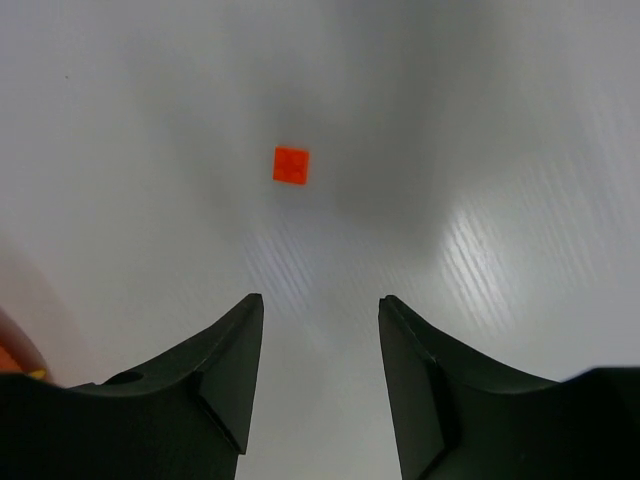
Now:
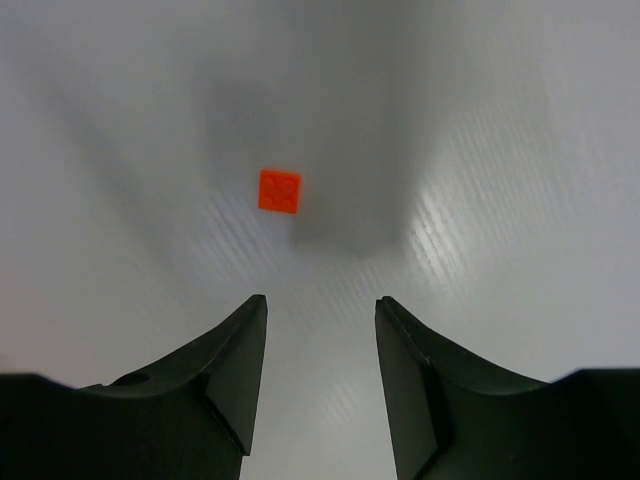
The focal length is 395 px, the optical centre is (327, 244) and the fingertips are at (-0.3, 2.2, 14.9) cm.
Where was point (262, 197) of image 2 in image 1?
[276, 170]
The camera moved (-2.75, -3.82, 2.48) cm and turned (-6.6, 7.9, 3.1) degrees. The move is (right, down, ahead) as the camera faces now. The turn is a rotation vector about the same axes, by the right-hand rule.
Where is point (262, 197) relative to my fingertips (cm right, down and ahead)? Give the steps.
In image 1: (276, 170)
Lens distortion: small
Corrected for the turn = (276, 170) rotated by (6.6, -7.9, -3.1) degrees = (211, 123)
Disparity in y = 123 - 197 = -74 px
Pixels from centre = 123 - 244 = -121 px
Depth = (focal length * move down - pixels from centre * move ahead) / disparity = (395 * (-3.82) - (-121) * 2.48) / (-74) = (-1508.9 - (-300.08)) / (-74) = -1208.82 / (-74) = 16.3 cm
Right of the camera = (x - centre x) * depth / focal length = (262 - 327) * 16.3 / 395 = -2.7 cm
Down from the camera = (y - centre y) * depth / focal length = (197 - 244) * 16.3 / 395 = -1.9 cm
From the fingertips = (right, down, depth) - fingertips = (-2.7, -1.9, 16.3) - (-0.3, 2.2, 14.9) = (-2.4, -4.1, 1.4) cm
Between the fingers? no
